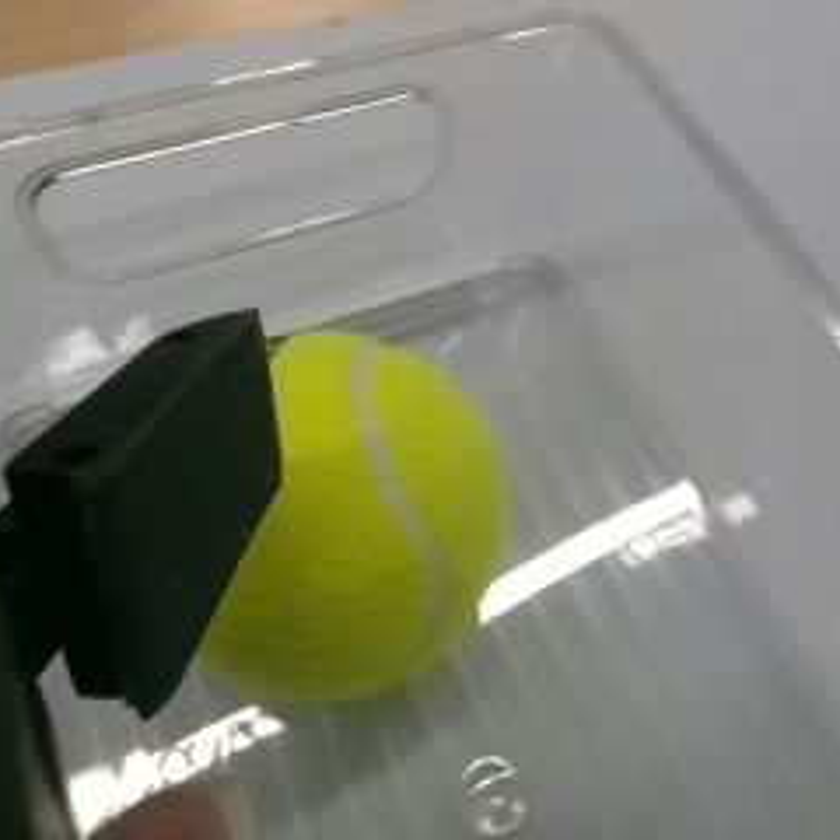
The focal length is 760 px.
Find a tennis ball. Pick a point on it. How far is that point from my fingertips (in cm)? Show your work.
Where the fingertips would meet: at (565, 387), depth ≈ 10.8 cm
Tennis ball: at (369, 561), depth ≈ 13.2 cm
Forward = object depth - fingertip depth = 13.2 - 10.8 = 2.4 cm
Right of the fingertips ≈ -3.3 cm
Down from the fingertips ≈ 2.9 cm
Straight-line distance = √(forward² + right² + down²) = √(2.4² + (-3.3)² + 2.9²) = 5.0 cm
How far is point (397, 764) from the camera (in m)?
0.149
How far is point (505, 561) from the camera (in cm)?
17.2
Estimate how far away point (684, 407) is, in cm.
19.9
